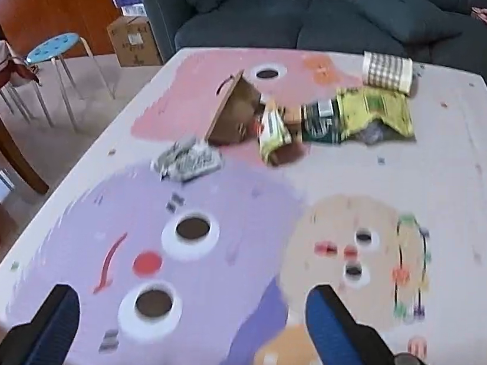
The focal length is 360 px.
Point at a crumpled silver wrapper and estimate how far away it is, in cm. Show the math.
Location: (188, 158)
Opposite edges: (156, 172), (215, 149)
Size in the image = √((215 - 156)² + (172 - 149)²) = 63 px
Actual size ≈ 8.8 cm
Depth = focal length × actual size / size in the image = 360 × 8.8 / 63 = 50.3 cm
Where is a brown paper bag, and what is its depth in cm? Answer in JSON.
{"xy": [236, 117], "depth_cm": 45.9}
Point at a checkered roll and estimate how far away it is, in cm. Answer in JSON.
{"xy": [387, 69], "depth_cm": 49.5}
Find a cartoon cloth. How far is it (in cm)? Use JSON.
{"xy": [457, 164], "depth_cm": 38.9}
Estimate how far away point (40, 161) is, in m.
1.776
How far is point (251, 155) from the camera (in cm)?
48.1
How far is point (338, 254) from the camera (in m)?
0.349
